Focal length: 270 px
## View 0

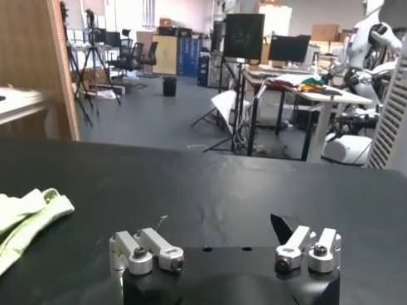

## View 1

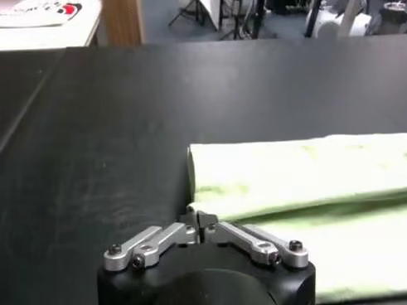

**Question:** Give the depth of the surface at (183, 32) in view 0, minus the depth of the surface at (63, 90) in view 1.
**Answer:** 6.44 m

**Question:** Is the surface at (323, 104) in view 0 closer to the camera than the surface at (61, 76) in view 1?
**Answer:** no

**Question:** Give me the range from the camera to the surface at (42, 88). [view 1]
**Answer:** 0.43 m

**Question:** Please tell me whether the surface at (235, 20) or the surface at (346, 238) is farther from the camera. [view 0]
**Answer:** the surface at (235, 20)

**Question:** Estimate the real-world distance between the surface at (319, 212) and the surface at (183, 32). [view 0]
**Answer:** 7.17 m

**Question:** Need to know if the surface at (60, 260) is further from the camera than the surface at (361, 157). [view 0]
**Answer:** no

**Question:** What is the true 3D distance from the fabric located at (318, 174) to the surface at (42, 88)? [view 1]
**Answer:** 0.43 m

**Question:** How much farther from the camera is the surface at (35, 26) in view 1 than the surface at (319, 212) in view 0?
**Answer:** 0.23 m

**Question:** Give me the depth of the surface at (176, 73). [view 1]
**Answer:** 0.49 m

